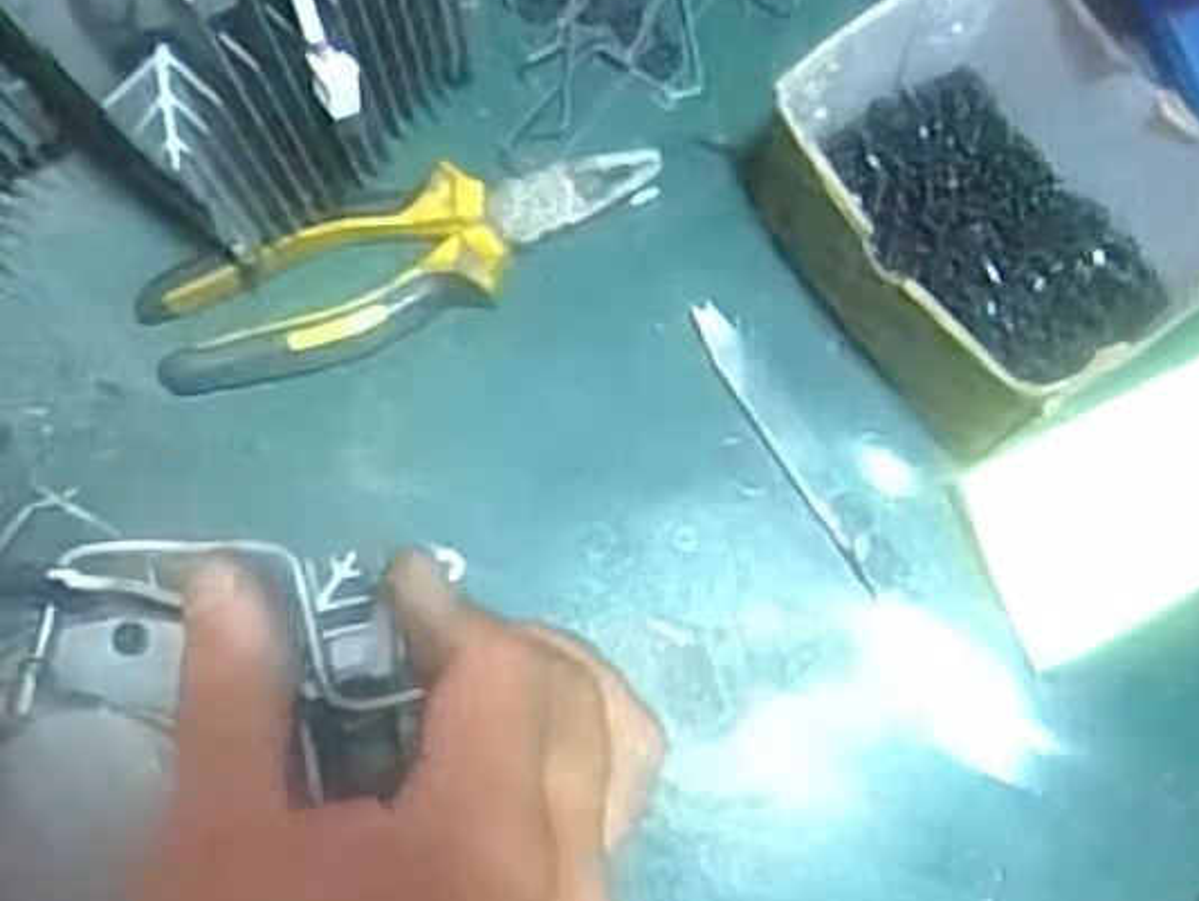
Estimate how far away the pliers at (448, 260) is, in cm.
51.7
